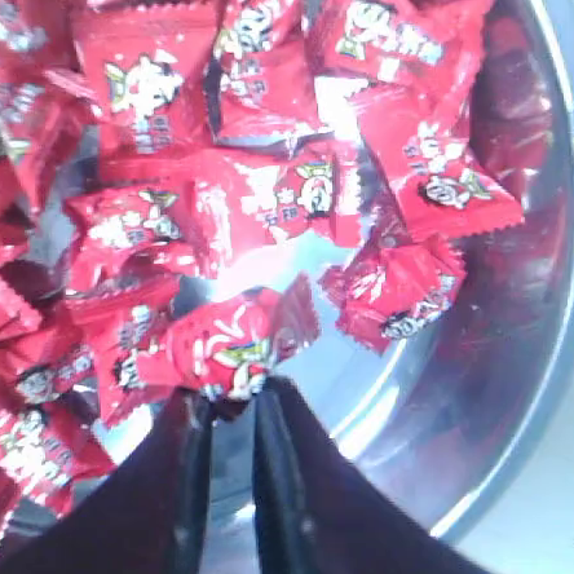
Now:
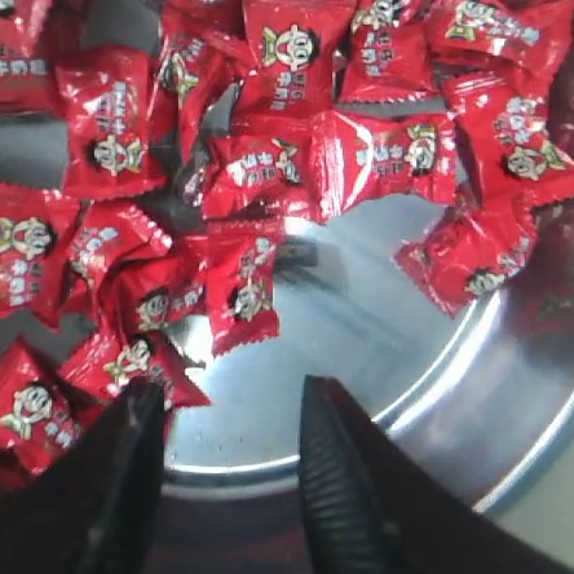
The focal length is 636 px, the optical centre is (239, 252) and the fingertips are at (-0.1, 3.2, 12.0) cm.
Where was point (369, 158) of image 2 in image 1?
[255, 206]
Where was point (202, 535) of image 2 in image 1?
out of view
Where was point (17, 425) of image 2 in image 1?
out of view
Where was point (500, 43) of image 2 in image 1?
[394, 64]
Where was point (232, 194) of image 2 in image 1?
[99, 261]
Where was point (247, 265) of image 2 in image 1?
[128, 336]
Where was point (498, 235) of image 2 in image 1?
[416, 277]
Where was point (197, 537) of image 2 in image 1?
out of view
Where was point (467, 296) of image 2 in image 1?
[388, 339]
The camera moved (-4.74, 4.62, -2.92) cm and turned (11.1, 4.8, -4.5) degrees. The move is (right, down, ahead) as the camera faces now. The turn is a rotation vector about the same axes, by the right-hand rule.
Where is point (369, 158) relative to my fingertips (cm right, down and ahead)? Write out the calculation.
Match in image 1: (255, 206)
Lens distortion: small
With the camera's turn undone = (255, 206) rotated by (-11.1, -4.8, 4.5) degrees = (200, 329)
Parallax in y = 329 - 158 = 171 px
Pixels from centre = 329 - 252 = 77 px
Depth = (focal length × move down - pixels from centre × move ahead) / parallax = (636 × 4.62 - 77 × (-2.92)) / 171 = (2938.32 - (-224.84)) / 171 = 3163.16 / 171 = 18.5 cm
Right of the camera = (x - centre x) × depth / focal length = (369 - 239) × 18.5 / 636 = 3.8 cm
Down from the camera = (y - centre y) × depth / focal length = (158 - 252) × 18.5 / 636 = -2.7 cm
Offset = (right, down, depth) - fingertips = (3.8, -2.7, 18.5) - (-0.1, 3.2, 12.0) = (3.9, -5.9, 6.5) cm
Is that point where the fingertips would close? no
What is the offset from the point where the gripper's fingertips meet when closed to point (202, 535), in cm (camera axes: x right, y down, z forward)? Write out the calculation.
Match in image 1: out of view, so can't triangulate
Depth ≈ 19.8 cm
Right of the camera = (x - centre x) × depth / focal length = (202 - 239) × 19.8 / 636 = -1.2 cm
Down from the camera = (y - centre y) × depth / focal length = (535 - 252) × 19.8 / 636 = 8.8 cm
Offset = (right, down, depth) - fingertips = (-1.2, 8.8, 19.8) - (-0.1, 3.2, 12.0) = (-1.1, 5.6, 7.8) cm
Is that point where the fingertips would close? no
